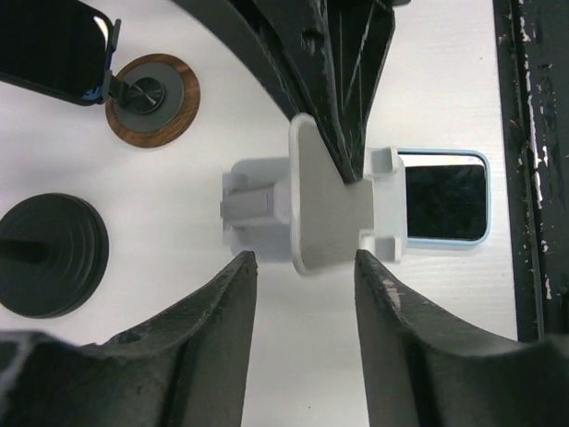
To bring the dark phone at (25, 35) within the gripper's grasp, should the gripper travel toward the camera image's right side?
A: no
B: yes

A

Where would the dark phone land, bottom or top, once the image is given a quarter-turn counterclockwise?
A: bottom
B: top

A

